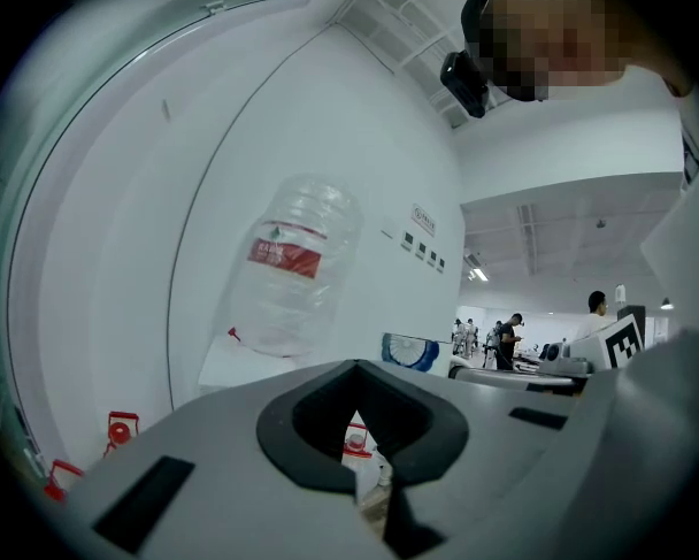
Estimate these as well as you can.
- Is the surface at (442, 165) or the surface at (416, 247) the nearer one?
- the surface at (416, 247)
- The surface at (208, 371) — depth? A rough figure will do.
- 10 in
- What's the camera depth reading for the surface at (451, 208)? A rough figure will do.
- 48 in
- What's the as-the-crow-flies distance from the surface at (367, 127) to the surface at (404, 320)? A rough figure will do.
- 42 in
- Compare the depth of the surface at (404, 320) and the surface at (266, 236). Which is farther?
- the surface at (404, 320)
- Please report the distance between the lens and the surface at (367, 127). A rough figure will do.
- 29 in
